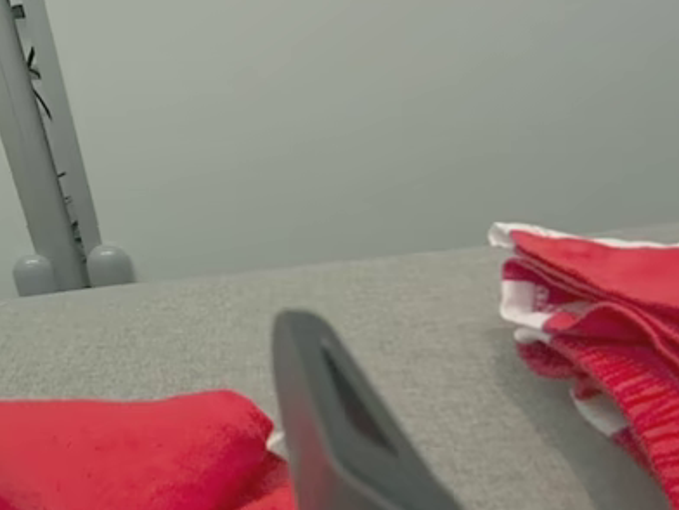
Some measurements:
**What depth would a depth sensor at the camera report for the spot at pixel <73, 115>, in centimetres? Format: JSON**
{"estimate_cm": 67.4}

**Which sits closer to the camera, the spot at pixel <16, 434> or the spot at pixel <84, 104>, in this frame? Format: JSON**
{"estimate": "spot at pixel <16, 434>"}

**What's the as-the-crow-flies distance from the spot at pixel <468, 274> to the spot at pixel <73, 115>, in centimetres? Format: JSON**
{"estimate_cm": 39.7}

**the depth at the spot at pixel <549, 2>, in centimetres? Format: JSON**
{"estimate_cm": 66.6}

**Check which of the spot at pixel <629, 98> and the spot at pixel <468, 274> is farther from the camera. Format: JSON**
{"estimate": "spot at pixel <629, 98>"}

